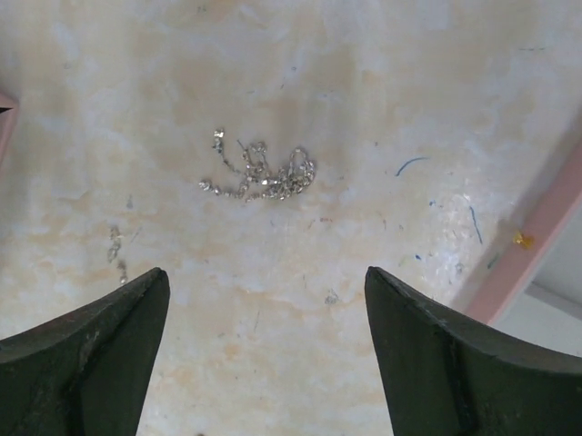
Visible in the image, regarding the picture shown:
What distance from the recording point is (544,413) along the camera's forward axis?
2.12 inches

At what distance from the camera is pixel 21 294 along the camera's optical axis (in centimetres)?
30.8

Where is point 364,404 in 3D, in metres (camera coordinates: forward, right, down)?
(0.284, 0.053, 0.135)

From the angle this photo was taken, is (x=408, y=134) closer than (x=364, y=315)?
Yes

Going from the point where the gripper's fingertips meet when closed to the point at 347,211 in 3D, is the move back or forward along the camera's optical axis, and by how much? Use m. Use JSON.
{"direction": "forward", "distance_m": 0.102}

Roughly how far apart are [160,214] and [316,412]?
0.609 ft

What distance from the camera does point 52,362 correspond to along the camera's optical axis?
68 millimetres

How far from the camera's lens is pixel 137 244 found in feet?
0.919

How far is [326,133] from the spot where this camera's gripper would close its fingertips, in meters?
0.121

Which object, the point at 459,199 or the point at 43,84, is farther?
the point at 43,84

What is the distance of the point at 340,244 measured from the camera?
0.257m

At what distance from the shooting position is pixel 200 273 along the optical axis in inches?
10.95

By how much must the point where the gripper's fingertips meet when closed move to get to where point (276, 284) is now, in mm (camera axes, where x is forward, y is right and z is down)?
(122, 0, 25)

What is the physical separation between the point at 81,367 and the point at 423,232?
21.1 cm

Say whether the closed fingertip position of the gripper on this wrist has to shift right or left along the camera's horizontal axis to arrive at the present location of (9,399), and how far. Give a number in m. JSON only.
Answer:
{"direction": "left", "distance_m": 0.033}

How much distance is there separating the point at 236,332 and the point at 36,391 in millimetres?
229

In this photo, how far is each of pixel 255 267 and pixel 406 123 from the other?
0.134m

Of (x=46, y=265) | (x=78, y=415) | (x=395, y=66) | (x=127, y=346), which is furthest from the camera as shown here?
(x=46, y=265)

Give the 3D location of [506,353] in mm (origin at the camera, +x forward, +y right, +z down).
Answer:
(74, 40, 25)

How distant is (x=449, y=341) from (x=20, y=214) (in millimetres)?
317

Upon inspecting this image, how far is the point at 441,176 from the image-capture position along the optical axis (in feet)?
0.777

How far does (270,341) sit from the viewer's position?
28.3 centimetres

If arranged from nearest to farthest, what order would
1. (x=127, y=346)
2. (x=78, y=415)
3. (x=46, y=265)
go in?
(x=78, y=415) < (x=127, y=346) < (x=46, y=265)

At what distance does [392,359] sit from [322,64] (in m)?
0.175

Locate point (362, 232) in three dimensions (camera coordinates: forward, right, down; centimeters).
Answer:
(25.3, 4.5, 0.9)

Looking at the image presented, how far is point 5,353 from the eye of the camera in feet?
0.220

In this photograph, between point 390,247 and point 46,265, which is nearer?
point 390,247
